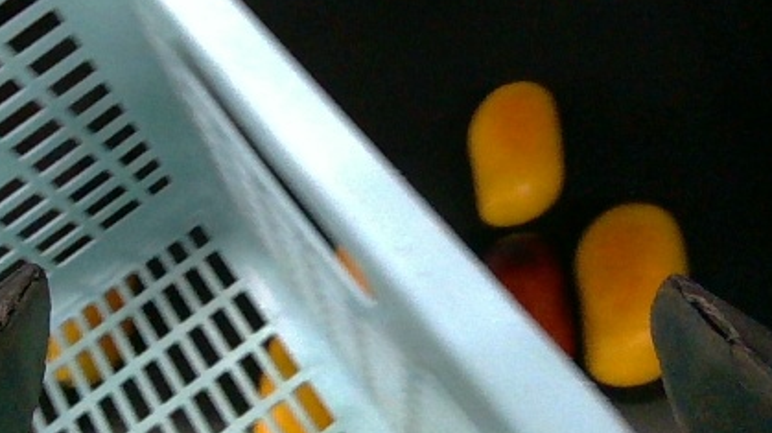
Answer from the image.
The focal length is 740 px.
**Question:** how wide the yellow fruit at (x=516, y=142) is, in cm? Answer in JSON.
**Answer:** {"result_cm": 6.8}

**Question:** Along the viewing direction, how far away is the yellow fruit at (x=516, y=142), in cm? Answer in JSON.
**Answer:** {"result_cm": 53.6}

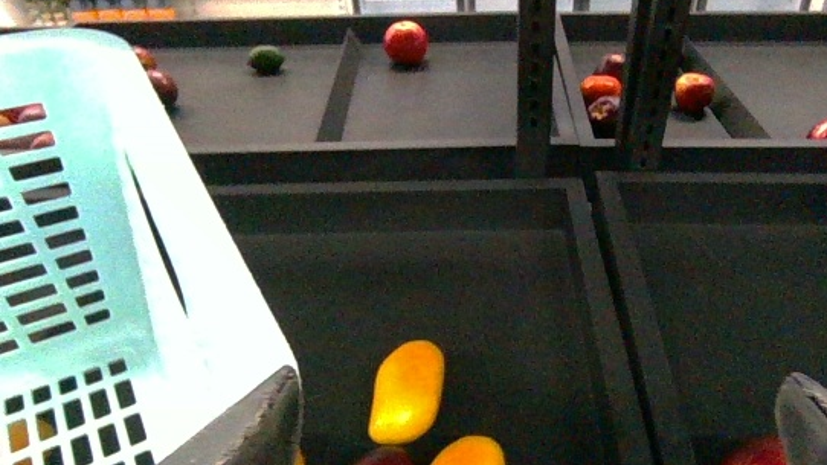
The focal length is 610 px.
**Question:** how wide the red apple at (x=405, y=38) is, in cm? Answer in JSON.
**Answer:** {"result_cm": 10.0}

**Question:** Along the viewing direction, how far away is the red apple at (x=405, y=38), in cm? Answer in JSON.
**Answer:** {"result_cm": 136.4}

